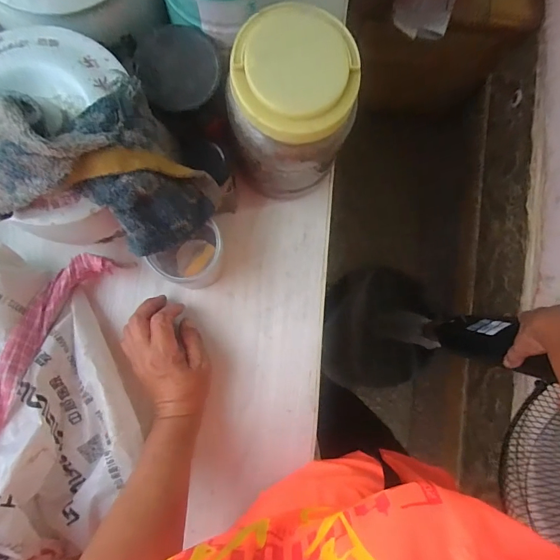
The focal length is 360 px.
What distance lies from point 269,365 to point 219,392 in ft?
0.241

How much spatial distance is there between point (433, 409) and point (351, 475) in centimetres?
86.3

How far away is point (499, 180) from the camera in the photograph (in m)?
0.965

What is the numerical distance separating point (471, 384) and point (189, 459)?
32.10 inches

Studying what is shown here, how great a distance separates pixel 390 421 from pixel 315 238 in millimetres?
914

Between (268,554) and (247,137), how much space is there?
35.9cm

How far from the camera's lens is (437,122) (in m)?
1.132

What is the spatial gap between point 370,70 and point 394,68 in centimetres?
6.8

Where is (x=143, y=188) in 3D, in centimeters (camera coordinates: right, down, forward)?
(-11.8, -7.7, 32.9)

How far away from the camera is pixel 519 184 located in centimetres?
88.9

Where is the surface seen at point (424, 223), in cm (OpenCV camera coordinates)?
(47.9, -17.7, 122.5)

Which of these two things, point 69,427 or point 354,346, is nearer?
point 69,427

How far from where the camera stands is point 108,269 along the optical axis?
0.437 meters

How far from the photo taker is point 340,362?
3.963 feet

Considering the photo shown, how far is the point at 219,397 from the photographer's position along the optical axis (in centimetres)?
45.6

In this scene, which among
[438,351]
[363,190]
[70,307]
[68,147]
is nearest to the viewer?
[68,147]

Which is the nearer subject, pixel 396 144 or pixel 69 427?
pixel 69 427

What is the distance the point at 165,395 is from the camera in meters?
0.390

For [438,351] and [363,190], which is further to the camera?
[363,190]

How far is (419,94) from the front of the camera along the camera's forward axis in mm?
1132

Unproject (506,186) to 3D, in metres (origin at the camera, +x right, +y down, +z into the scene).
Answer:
(0.566, -0.226, 0.936)

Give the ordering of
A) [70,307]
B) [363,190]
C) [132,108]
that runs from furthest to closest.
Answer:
[363,190] > [70,307] > [132,108]

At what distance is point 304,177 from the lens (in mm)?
444
